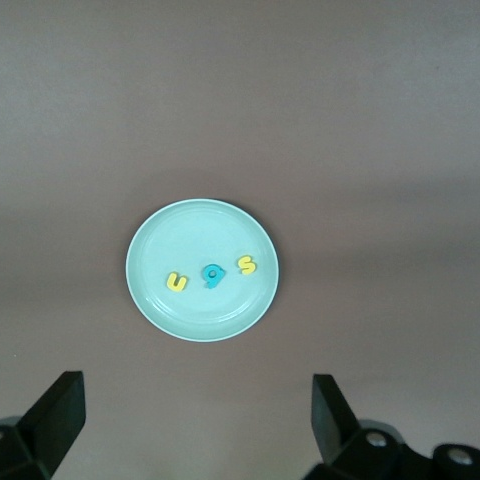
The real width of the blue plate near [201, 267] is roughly 20.0 cm.
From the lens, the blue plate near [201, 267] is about 52.5 cm away.
